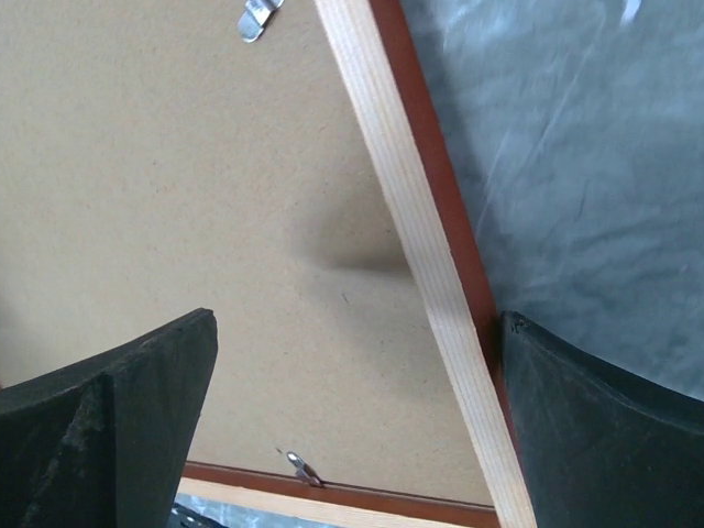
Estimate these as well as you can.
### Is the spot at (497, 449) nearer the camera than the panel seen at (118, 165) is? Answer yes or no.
Yes

